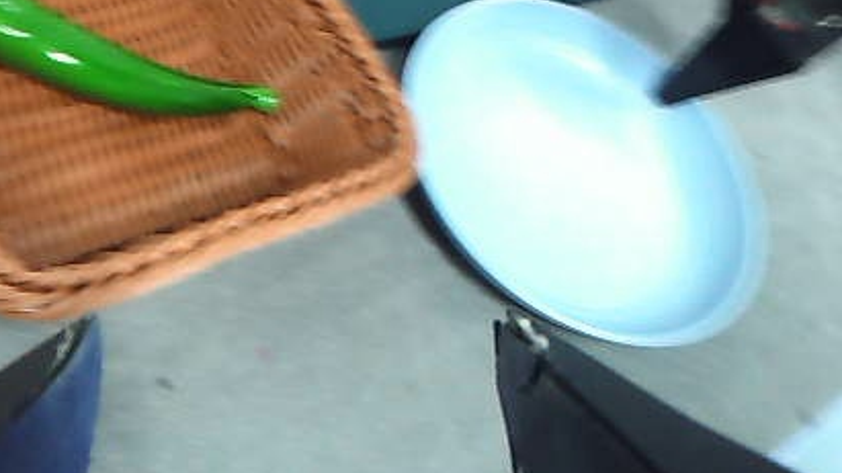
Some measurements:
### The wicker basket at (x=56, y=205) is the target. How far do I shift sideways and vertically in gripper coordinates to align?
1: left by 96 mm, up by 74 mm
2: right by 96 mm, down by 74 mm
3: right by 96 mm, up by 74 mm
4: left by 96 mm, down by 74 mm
4

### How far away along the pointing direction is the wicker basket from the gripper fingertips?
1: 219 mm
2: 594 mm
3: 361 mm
1

